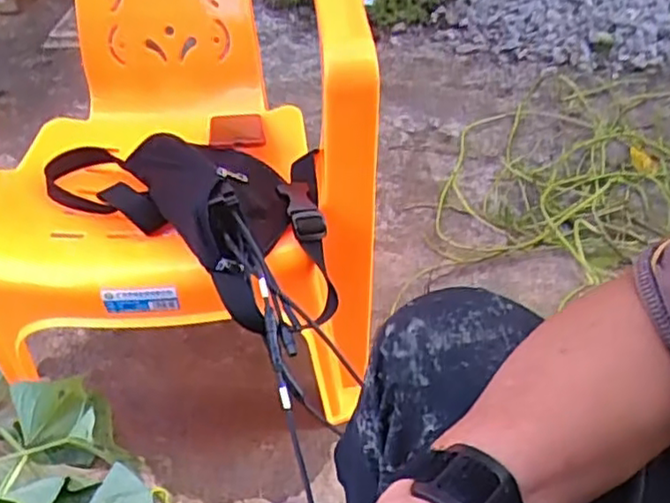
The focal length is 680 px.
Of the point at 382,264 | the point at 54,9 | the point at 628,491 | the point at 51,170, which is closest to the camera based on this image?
the point at 628,491

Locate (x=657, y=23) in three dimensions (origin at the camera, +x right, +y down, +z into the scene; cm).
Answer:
(77.6, -55.0, 164.5)

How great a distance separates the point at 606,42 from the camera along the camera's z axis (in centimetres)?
161.5

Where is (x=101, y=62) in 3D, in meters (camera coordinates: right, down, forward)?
(-0.335, -0.271, 0.972)

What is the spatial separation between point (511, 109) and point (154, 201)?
95.0cm

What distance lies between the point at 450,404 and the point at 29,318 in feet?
1.814

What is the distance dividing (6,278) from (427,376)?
52.9 centimetres

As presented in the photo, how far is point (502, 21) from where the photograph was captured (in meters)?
1.701

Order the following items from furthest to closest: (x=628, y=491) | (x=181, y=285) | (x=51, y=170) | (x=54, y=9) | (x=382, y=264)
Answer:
(x=54, y=9) → (x=382, y=264) → (x=51, y=170) → (x=181, y=285) → (x=628, y=491)

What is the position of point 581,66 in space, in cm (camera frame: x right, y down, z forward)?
(56.5, -42.4, 156.6)

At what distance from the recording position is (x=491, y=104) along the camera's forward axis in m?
1.491

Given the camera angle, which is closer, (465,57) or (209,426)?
(209,426)

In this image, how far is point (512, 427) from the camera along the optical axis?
307mm

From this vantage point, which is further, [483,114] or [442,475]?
[483,114]

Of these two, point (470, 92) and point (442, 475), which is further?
point (470, 92)

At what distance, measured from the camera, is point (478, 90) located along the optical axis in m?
1.536

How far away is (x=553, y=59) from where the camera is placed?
62.11 inches

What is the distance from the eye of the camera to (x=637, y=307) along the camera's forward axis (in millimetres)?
354

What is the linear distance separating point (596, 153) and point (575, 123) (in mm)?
103

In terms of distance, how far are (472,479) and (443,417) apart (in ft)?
0.377

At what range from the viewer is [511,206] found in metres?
1.244

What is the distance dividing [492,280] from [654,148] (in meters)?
0.481

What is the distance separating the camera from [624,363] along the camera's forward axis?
0.335 metres
